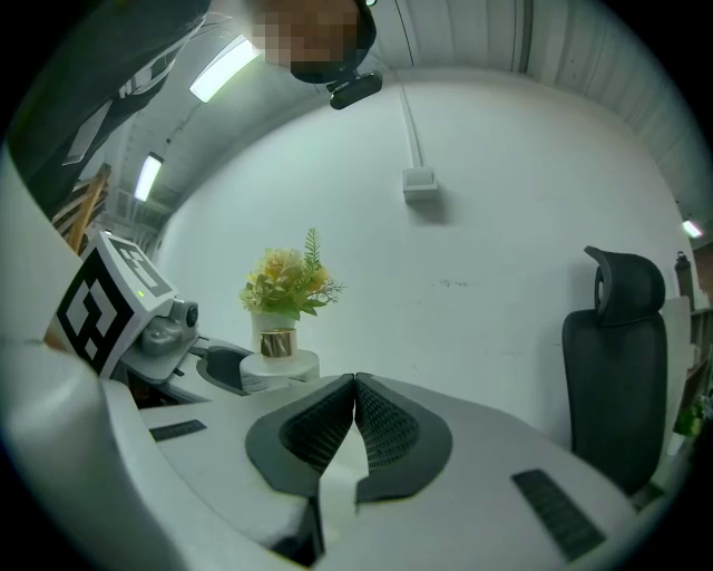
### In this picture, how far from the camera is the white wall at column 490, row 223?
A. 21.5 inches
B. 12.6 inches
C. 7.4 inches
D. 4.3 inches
B. 12.6 inches

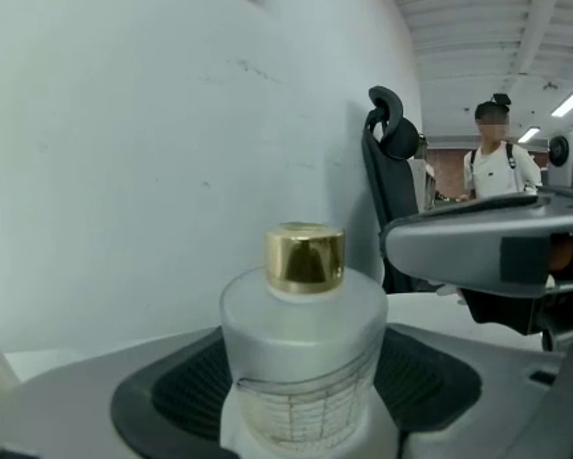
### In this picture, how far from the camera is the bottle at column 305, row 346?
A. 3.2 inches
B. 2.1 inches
B. 2.1 inches

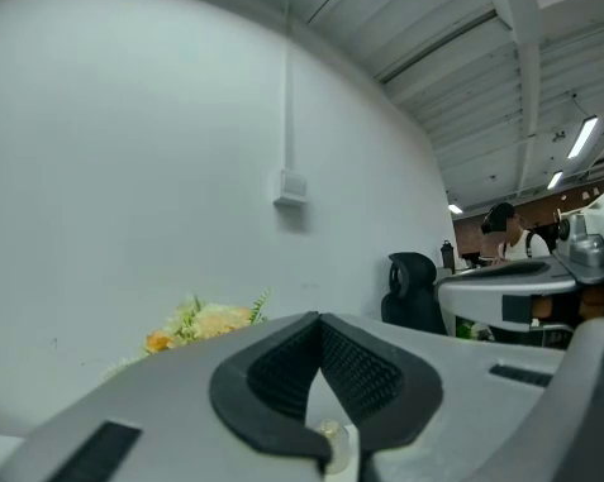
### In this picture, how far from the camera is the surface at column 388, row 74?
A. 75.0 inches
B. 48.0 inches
B. 48.0 inches

